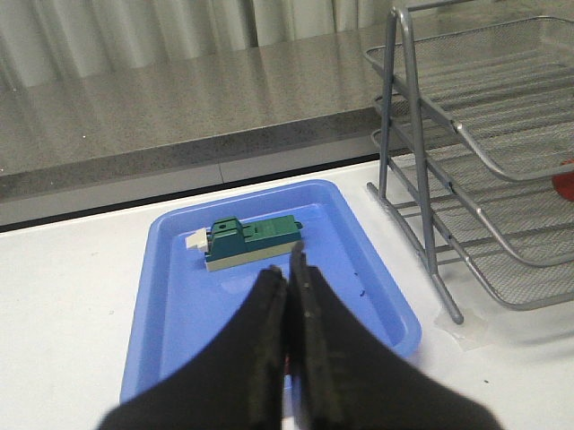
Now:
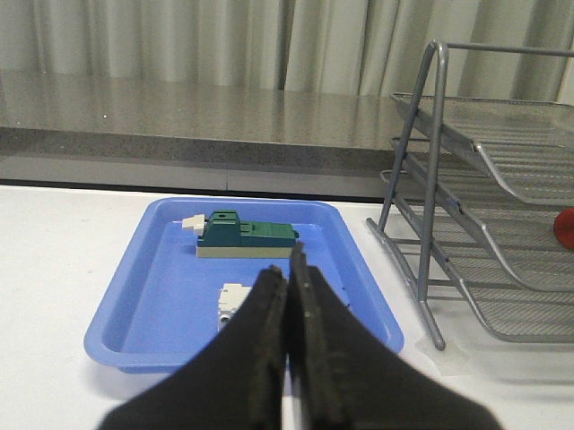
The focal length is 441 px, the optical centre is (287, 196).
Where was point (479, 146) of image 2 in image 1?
[460, 126]
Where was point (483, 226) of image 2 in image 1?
[478, 209]
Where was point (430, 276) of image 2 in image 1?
[437, 243]
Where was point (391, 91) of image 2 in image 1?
[370, 19]
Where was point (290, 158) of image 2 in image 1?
[277, 137]
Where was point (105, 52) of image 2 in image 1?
[67, 53]
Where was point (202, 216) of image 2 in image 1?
[203, 230]
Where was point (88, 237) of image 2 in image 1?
[101, 273]
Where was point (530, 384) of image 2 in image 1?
[551, 341]
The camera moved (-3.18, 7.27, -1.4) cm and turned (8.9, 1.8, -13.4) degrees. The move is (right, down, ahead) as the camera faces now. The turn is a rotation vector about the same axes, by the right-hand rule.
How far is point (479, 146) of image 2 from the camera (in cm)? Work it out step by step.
In image 1: (460, 126)
Lens distortion: small
Without the rotation = (460, 126) rotated by (-8.9, -1.8, 13.4) degrees = (447, 234)
Parallax in y = 234 - 146 = 88 px
Pixels from centre = 234 - 196 = 38 px
Depth = (focal length · move down - pixels from centre · move ahead) / parallax = (441 · 7.27 - 38 · (-1.4)) / 88 = (3206.07 - (-53.2)) / 88 = 3259.27 / 88 = 37.0 cm
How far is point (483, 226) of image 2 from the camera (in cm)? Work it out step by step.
In image 1: (478, 209)
Lens distortion: small
Without the rotation = (478, 209) rotated by (-8.9, -1.8, 13.4) degrees = (450, 320)
Parallax in y = 320 - 226 = 94 px
Pixels from centre = 320 - 196 = 124 px
Depth = (focal length · move down - pixels from centre · move ahead) / parallax = (441 · 7.27 - 124 · (-1.4)) / 94 = (3206.07 - (-173.6)) / 94 = 3379.67 / 94 = 36.0 cm
